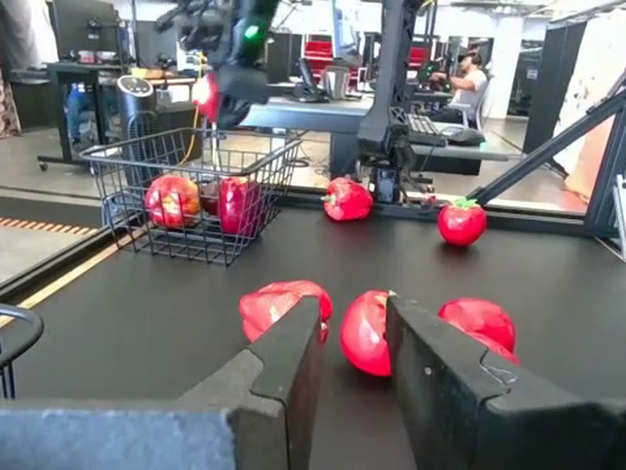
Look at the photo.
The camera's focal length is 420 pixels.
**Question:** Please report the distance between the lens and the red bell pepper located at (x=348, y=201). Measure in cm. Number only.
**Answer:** 69.0

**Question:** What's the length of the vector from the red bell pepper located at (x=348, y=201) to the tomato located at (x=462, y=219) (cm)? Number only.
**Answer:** 18.1

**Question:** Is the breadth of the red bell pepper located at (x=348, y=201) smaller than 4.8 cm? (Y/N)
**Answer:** N.

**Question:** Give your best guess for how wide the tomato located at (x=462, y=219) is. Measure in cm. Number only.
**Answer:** 6.9

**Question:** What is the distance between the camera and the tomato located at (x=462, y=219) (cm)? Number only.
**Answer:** 60.5

